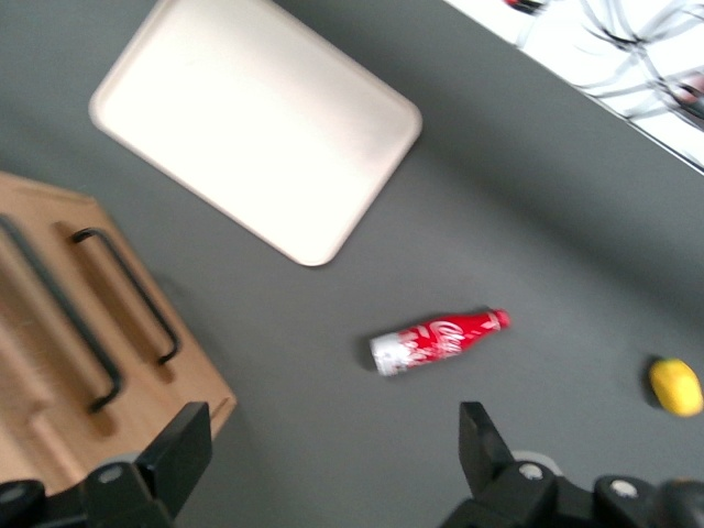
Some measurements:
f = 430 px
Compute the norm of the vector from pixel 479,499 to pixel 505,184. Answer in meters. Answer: 0.589 meters
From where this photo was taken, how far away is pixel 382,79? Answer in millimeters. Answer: 596 millimeters
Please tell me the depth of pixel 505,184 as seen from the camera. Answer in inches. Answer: 24.1 inches
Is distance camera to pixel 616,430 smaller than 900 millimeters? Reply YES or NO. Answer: YES
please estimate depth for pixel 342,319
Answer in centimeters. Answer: 60.2 centimeters
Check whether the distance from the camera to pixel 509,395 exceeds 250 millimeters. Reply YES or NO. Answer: YES
